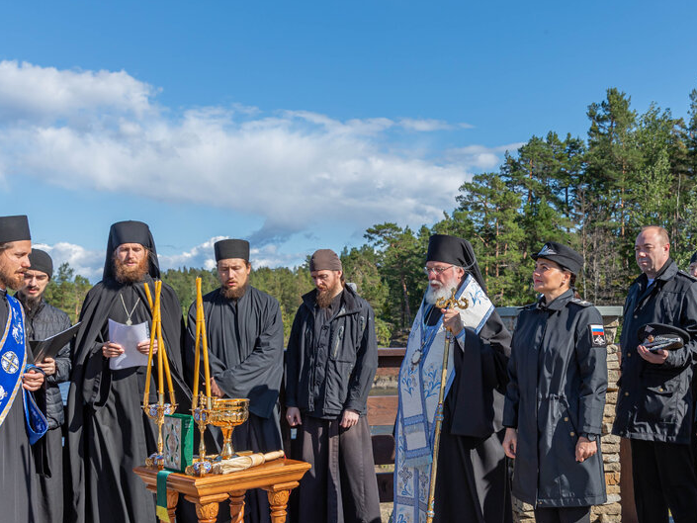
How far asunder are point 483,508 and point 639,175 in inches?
1432

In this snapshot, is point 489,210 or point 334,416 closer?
point 334,416

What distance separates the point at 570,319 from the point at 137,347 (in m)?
3.10

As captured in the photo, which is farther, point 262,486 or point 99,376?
point 99,376

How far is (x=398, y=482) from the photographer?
5177 mm

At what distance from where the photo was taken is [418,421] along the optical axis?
16.6 feet

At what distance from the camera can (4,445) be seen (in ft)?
15.3

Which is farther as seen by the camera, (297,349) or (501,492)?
(297,349)

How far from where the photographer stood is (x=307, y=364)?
20.2 feet

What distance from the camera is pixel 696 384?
17.5 feet

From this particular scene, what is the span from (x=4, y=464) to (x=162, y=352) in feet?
3.57

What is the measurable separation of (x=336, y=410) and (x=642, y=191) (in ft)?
109

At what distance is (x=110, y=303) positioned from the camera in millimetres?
6064

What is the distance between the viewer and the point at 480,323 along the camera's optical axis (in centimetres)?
498

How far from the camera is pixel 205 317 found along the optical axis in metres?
6.43

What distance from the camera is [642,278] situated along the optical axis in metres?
5.40

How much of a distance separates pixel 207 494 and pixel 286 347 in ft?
9.03

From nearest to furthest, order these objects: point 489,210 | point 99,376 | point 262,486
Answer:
point 262,486 → point 99,376 → point 489,210

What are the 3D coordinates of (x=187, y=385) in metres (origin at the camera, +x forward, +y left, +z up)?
(6.08, 1.19, -0.93)

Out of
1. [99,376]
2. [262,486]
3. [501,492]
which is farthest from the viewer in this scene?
[99,376]

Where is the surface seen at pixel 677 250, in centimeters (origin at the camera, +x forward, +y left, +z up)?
(3194, -1378, 46)

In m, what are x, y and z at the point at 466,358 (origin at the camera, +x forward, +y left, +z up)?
(4.87, -0.74, -0.60)

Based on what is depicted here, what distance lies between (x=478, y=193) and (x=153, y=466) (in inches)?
1416
